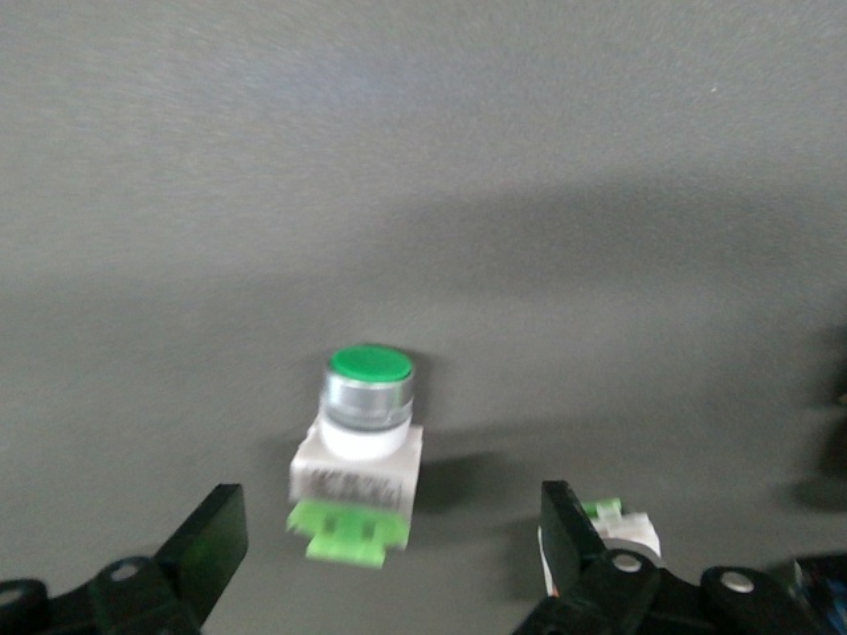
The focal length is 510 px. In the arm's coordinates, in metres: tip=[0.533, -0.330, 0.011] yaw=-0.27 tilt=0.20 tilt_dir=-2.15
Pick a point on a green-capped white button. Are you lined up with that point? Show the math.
Green-capped white button: pixel (364, 442)
Going straight down, the gripper lands at: (395, 516)
Error right in the picture: about -0.007 m
Error up in the picture: about 0.030 m
Picture right, in the arm's axes = (cos(yaw), sin(yaw)) = (cos(-0.27), sin(-0.27)) = (0.964, -0.267)
Picture up, in the arm's axes = (-sin(yaw), cos(yaw)) = (0.267, 0.964)
Move = error right * picture right + error up * picture up = -0.007 * (0.964, -0.267) + 0.030 * (0.267, 0.964) = (0.001, 0.031) m
Goal = tip + move = (0.533, -0.330) + (0.001, 0.031) = (0.534, -0.299) m
Length of the move = sqrt(0.001^2 + 0.031^2) = 0.031 m
Lined up (within 0.02 m)? 0.031 >= 0.02, so no
